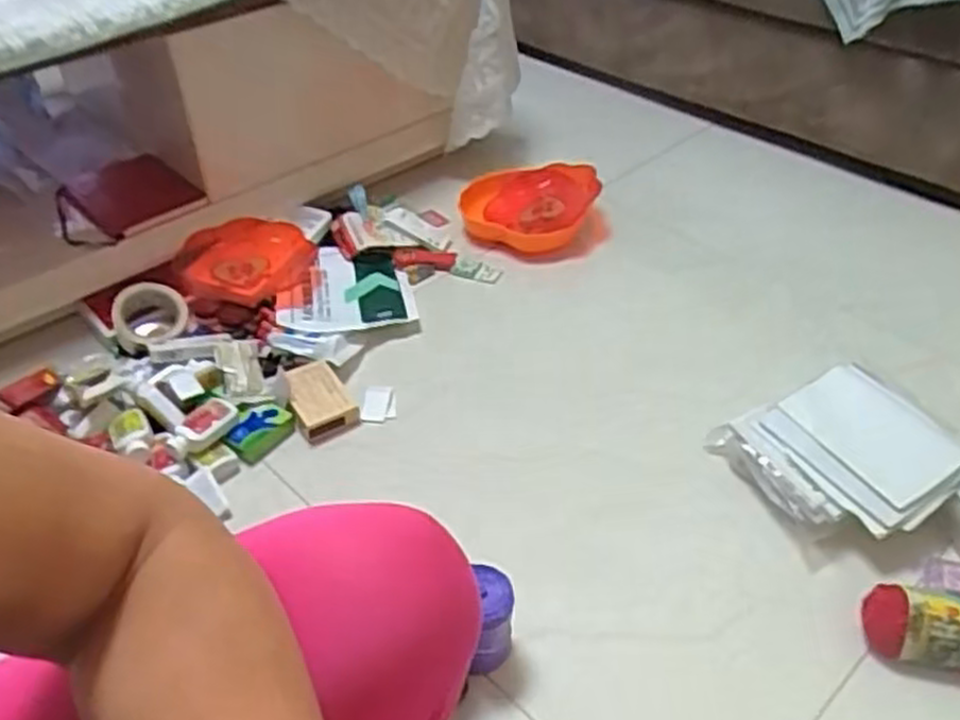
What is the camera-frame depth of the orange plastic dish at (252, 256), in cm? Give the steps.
Edges: (177, 253), (309, 269)
Actual size parallel to the image plane ≈ 20.6 cm
Apparent size = √((309 - 177)² + (269 - 253)²) = 133 px
Focal length ≈ 840 px
Depth = focal length · actual size / apparent size = 840 · 20.6 / 133 = 130.1 cm
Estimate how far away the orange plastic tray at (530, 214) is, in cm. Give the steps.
Edges: (458, 211), (602, 190)
Actual size parallel to the image plane ≈ 25.2 cm
Apparent size = √((602 - 458)² + (211 - 190)²) = 146 px
Depth = focal length · actual size / apparent size = 840 · 25.2 / 146 = 145.0 cm
